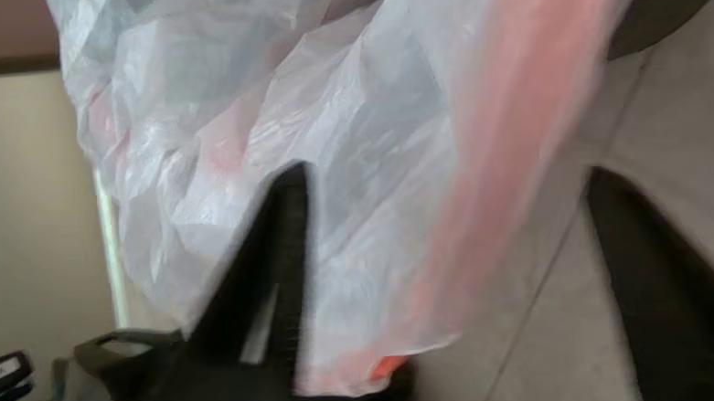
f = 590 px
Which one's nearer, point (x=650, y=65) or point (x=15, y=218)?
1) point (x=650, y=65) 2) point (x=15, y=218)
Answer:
1
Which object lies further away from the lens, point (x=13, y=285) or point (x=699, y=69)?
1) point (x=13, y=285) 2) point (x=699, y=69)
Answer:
1
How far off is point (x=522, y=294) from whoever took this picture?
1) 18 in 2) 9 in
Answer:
1
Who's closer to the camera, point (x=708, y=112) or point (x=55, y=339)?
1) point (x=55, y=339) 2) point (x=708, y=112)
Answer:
2
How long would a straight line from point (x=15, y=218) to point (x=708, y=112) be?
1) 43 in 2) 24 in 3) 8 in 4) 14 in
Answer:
1
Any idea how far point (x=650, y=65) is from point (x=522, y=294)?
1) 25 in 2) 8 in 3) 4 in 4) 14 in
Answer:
2
